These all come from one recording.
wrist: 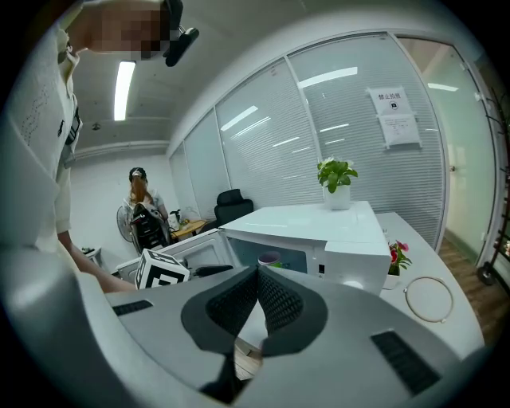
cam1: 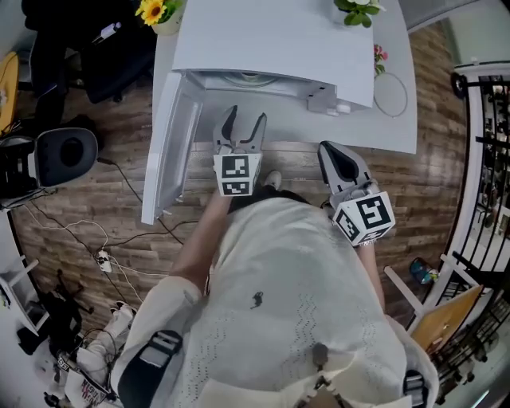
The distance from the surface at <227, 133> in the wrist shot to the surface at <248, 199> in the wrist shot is 0.91 meters.
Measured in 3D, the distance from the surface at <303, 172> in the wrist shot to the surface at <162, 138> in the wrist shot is 3.76 meters.
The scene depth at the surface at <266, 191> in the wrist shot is 1.31 meters.
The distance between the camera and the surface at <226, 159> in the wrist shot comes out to 1.53 meters.
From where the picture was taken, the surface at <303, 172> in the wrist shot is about 1.03 meters away.
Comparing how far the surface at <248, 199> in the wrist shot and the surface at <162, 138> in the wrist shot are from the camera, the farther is the surface at <162, 138> in the wrist shot.
